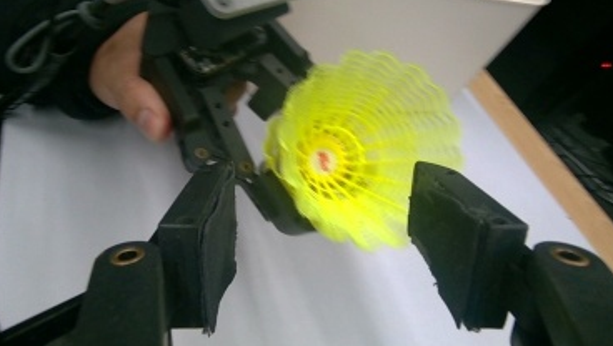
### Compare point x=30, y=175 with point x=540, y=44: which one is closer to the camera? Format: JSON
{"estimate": "point x=30, y=175"}

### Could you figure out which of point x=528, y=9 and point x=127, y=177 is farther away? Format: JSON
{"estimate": "point x=528, y=9"}

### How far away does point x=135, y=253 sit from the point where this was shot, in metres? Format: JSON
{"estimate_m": 0.066}

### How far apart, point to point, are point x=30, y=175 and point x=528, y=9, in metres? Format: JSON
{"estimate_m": 0.407}

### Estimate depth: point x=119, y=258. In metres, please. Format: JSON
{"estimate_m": 0.065}

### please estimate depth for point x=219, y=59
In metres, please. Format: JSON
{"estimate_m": 0.178}

